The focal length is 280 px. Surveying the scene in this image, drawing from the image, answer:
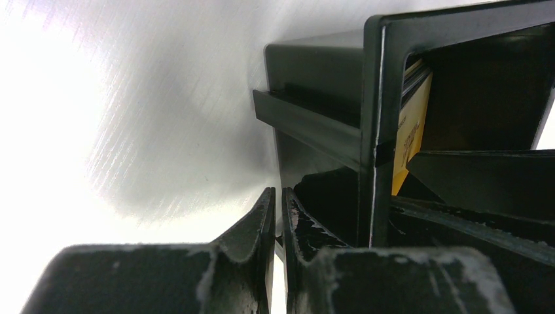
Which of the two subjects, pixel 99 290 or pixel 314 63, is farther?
pixel 314 63

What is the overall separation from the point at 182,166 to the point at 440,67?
0.493ft

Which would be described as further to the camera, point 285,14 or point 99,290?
point 285,14

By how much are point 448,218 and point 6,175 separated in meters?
0.15

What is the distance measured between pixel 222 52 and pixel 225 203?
0.248 feet

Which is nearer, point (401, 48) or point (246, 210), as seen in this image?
point (401, 48)

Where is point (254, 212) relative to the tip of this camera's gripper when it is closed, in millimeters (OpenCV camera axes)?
(-9, 2, -42)

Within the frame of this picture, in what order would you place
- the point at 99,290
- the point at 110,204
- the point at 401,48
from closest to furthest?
the point at 99,290 → the point at 401,48 → the point at 110,204

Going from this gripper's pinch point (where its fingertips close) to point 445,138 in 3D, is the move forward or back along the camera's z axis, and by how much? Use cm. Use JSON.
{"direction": "forward", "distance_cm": 2.1}

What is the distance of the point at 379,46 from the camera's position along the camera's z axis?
0.213 ft

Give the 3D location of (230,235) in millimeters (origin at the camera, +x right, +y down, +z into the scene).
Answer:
(-16, 23, 85)

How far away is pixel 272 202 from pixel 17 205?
9.5cm

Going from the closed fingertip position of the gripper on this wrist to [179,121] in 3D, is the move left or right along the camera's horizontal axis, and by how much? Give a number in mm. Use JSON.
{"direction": "left", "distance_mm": 43}

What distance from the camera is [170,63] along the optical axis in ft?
0.37

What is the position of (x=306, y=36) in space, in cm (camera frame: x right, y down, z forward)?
(1.2, -6.0, 14.1)

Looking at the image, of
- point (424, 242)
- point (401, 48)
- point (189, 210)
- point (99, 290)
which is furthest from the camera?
point (189, 210)

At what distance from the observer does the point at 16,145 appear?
9.7 centimetres

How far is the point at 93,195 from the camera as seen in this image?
0.378 ft

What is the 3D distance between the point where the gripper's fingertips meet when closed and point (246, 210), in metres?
0.02

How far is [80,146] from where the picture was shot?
10.7cm

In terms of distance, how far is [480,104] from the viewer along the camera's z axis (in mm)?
151

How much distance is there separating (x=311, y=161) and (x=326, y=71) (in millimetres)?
38

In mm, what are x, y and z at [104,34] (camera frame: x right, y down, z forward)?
(-63, -43, 99)

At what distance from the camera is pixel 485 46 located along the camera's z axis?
0.14 metres

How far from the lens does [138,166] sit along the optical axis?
4.74 inches

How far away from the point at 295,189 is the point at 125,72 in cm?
9.0

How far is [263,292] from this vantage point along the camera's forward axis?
7.3 centimetres
